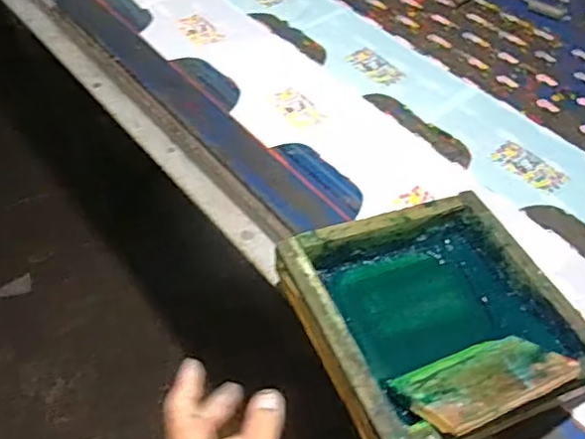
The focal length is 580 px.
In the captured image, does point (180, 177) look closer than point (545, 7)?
Yes

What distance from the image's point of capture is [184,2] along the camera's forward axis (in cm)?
106.3

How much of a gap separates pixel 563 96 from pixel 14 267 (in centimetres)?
173.8

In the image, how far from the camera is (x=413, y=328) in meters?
0.60

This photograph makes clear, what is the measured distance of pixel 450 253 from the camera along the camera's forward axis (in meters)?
0.65

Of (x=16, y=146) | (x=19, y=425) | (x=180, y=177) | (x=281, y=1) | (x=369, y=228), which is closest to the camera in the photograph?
(x=369, y=228)

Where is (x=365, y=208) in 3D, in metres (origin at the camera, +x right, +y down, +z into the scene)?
(0.096, -0.015, 0.732)

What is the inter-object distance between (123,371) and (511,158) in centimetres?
139.8

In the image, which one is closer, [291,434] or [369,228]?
[369,228]

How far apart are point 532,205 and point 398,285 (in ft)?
0.77

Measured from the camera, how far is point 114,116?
886 millimetres

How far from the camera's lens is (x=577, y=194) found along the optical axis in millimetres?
722

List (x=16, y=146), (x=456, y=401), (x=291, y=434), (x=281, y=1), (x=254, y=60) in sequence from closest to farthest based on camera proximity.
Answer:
(x=456, y=401)
(x=254, y=60)
(x=281, y=1)
(x=291, y=434)
(x=16, y=146)

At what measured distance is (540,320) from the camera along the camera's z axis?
580 millimetres

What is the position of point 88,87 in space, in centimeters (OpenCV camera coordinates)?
(-31.7, -20.9, 94.1)

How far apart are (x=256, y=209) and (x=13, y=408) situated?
4.199 feet

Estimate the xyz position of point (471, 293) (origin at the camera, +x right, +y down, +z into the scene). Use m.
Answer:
(0.199, 0.081, 0.621)

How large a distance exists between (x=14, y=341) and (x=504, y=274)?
63.84 inches

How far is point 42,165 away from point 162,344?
764mm

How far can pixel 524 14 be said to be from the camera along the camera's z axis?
0.99 meters

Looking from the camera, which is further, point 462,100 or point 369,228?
point 462,100

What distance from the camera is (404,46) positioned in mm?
939

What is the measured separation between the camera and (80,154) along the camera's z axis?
2.03 m
